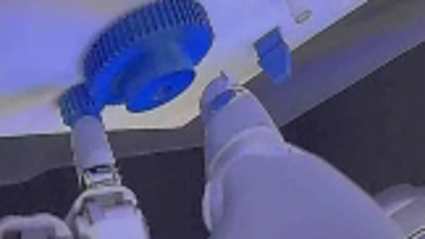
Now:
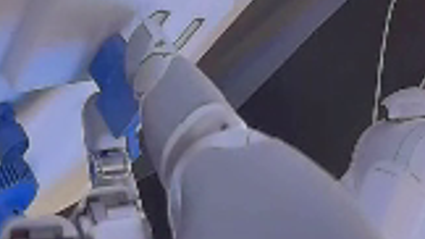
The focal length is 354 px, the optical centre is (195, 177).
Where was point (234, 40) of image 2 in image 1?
[369, 15]
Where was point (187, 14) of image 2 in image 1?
out of view
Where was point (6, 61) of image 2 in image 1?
out of view
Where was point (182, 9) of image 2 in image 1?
out of view
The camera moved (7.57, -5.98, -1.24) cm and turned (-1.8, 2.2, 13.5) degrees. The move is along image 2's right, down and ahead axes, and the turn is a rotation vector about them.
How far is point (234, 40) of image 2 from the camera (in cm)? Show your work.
In image 1: (369, 15)
Lens distortion: too large to triangulate
Estimated depth ≈ 28.6 cm
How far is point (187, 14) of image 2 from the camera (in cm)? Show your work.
In image 1: out of view, so can't triangulate
Estimated depth ≈ 16.3 cm
